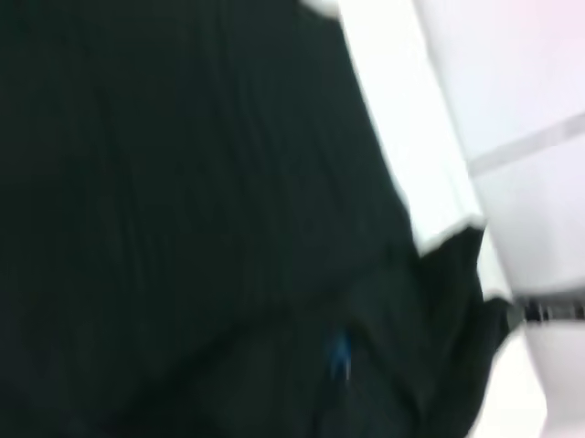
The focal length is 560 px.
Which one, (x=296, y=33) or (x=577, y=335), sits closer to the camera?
(x=296, y=33)

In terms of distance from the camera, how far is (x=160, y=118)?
0.309 metres

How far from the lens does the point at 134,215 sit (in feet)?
0.879

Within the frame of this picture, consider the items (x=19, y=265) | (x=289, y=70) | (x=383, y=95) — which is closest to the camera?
(x=19, y=265)

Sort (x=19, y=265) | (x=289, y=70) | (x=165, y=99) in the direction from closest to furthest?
(x=19, y=265)
(x=165, y=99)
(x=289, y=70)

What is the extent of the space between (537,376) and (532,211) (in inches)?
10.07

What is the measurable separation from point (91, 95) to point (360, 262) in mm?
267

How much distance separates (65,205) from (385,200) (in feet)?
1.257

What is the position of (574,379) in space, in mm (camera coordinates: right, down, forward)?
(448, 244, 874)

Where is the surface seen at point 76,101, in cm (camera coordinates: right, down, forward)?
(-9.7, -5.6, 26.0)

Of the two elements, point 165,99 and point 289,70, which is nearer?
point 165,99

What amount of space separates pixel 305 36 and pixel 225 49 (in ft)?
0.513

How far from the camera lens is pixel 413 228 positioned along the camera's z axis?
2.021 feet

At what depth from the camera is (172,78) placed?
13.01 inches

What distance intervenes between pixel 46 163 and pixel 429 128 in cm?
67.9

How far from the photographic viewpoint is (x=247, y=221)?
34.5 cm

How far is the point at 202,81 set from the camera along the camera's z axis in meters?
0.355

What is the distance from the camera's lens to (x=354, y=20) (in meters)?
0.689

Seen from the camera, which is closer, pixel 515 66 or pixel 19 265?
pixel 19 265

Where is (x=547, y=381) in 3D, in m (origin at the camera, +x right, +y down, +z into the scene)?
(0.412, 0.252, 0.888)

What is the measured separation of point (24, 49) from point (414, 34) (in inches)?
31.46

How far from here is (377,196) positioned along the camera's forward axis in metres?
0.550

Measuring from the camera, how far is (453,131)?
93.5cm
